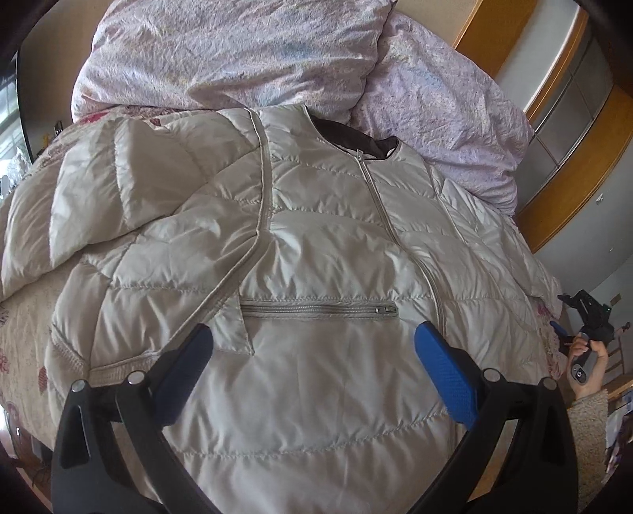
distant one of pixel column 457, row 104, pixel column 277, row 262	pixel column 457, row 104
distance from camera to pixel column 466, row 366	6.9 centimetres
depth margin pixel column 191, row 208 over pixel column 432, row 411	4.9 centimetres
